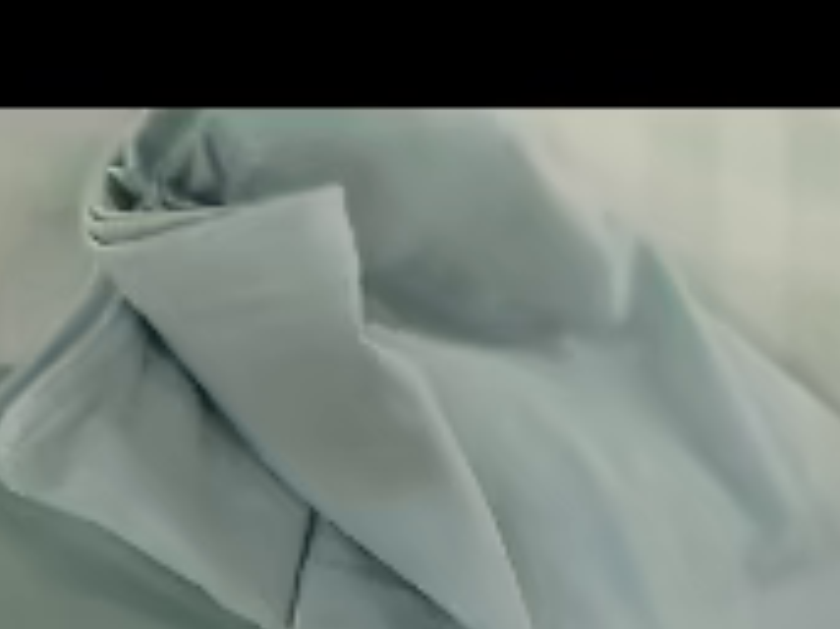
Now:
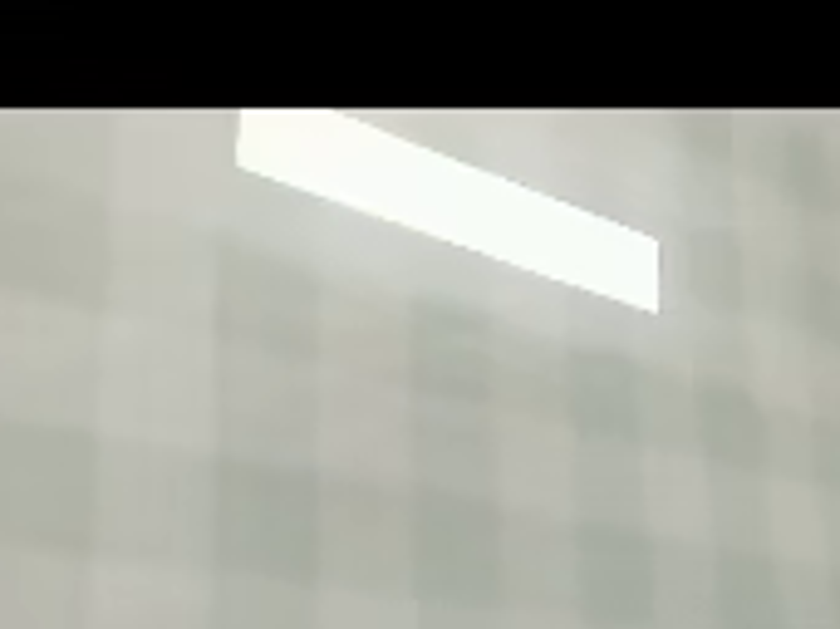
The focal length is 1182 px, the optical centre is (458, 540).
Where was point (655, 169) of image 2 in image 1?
out of view
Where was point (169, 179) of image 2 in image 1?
out of view
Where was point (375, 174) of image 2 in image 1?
out of view
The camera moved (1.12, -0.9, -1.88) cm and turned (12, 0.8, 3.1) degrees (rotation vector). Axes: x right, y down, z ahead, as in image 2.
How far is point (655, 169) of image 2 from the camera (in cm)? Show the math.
Match in image 1: out of view, so can't triangulate
Depth ≈ 55.4 cm
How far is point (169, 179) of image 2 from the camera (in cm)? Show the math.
Match in image 1: out of view, so can't triangulate
Depth ≈ 40.4 cm
